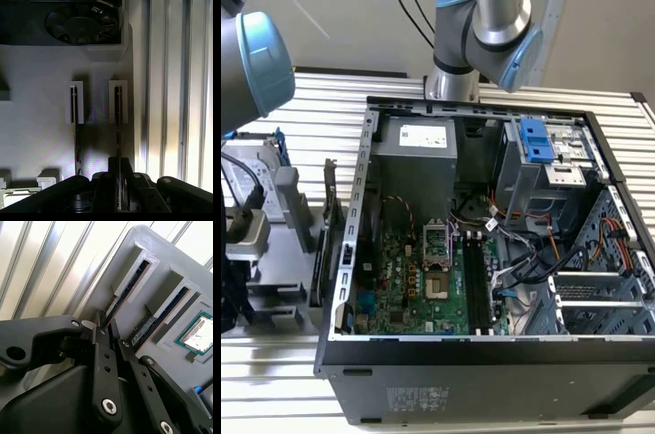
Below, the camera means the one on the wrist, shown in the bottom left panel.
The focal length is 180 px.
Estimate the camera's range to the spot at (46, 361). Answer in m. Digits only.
0.099

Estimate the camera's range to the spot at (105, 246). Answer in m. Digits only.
0.137

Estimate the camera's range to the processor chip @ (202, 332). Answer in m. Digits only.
0.162

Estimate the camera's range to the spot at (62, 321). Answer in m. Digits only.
0.102

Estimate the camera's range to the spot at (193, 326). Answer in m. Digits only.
0.159

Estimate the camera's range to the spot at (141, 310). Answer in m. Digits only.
0.159

